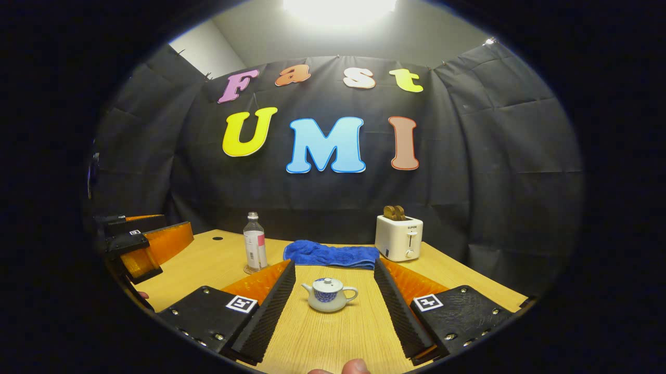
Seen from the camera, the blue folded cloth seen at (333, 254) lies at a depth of 0.550 m.
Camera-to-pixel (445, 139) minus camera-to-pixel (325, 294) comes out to 0.446 m.
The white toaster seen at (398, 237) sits 0.507 m from the camera.
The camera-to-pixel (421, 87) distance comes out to 0.755 m.
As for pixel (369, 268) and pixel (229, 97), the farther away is pixel (229, 97).
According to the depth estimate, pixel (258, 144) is 0.725 m from the camera.
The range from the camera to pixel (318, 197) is 0.742 m.
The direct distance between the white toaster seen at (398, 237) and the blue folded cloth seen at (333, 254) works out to 0.239 m.
